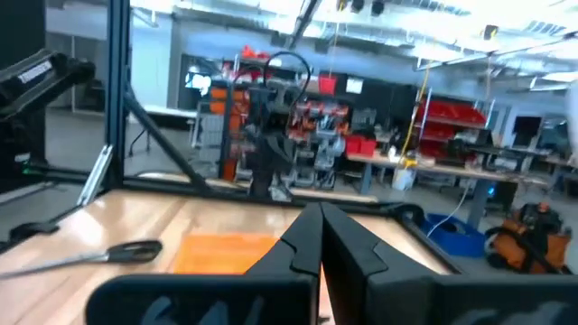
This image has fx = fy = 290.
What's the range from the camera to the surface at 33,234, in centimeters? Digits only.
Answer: 46
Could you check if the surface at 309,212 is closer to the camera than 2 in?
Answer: No
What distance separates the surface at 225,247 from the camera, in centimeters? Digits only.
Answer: 49
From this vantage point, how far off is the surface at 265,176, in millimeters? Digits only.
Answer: 746
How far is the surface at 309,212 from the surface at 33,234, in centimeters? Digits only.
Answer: 56
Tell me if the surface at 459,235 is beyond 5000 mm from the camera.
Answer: No
